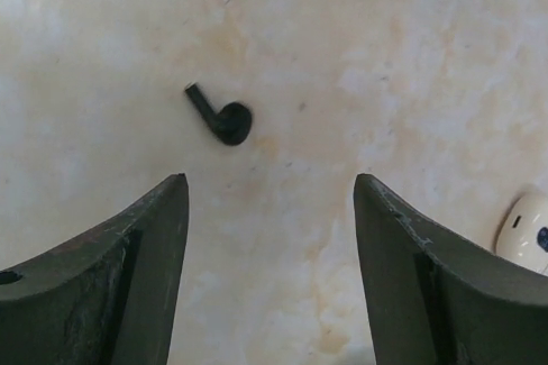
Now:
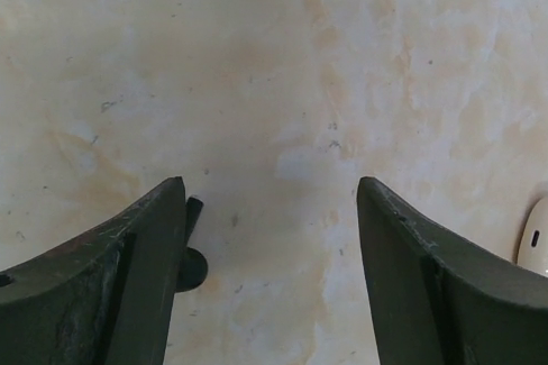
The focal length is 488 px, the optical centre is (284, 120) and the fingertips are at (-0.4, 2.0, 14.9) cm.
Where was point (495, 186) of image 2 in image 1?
[492, 170]
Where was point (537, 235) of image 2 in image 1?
[519, 219]
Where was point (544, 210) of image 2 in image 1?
[526, 204]
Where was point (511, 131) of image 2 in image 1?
[515, 128]
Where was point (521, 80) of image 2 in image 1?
[531, 90]
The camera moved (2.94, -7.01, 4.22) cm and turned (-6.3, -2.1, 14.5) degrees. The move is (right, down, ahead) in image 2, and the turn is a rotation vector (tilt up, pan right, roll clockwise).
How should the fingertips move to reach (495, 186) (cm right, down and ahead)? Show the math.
In image 1: (492, 170)
Lens distortion: small
Without the rotation = (492, 170) rotated by (6.3, 2.1, -14.5) degrees = (513, 60)
Parallax in y = 60 - 186 = -126 px
Pixels from centre = 60 - 120 = -60 px
Depth = (focal length * move down - pixels from centre * move ahead) / parallax = (488 * (-7.01) - (-60) * 4.22) / (-126) = (-3420.88 - (-253.2)) / (-126) = -3167.68 / (-126) = 25.1 cm
Right of the camera = (x - centre x) * depth / focal length = (495 - 284) * 25.1 / 488 = 10.9 cm
Down from the camera = (y - centre y) * depth / focal length = (186 - 120) * 25.1 / 488 = 3.4 cm
From the fingertips = (right, down, depth) - fingertips = (10.9, 3.4, 25.1) - (-0.4, 2.0, 14.9) = (11.3, 1.4, 10.2) cm
Would closing now pinch that exact spot? no
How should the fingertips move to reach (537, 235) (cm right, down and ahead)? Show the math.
In image 1: (519, 219)
Lens distortion: small
Without the rotation = (519, 219) rotated by (6.3, 2.1, -14.5) degrees = (550, 102)
Parallax in y = 102 - 235 = -133 px
Pixels from centre = 102 - 120 = -18 px
Depth = (focal length * move down - pixels from centre * move ahead) / parallax = (488 * (-7.01) - (-18) * 4.22) / (-133) = (-3420.88 - (-75.96)) / (-133) = -3344.92 / (-133) = 25.1 cm
Right of the camera: about 13.2 cm
Down from the camera: about 6.0 cm
From the fingertips = (right, down, depth) - fingertips = (13.2, 6.0, 25.1) - (-0.4, 2.0, 14.9) = (13.6, 4.0, 10.2) cm
Would closing now pinch that exact spot? no
